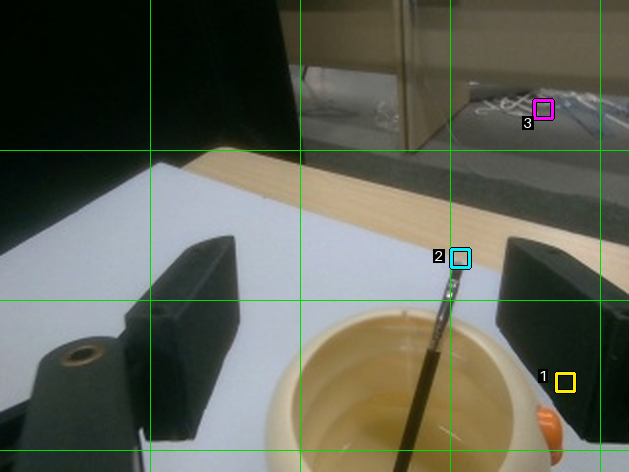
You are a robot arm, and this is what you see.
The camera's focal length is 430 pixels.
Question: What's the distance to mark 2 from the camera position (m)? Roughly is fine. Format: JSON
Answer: {"value_m": 0.4}

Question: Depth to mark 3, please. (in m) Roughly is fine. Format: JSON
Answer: {"value_m": 1.9}

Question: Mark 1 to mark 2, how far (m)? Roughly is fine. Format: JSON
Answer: {"value_m": 0.3}

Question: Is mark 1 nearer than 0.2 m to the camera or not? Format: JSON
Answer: {"value": true}

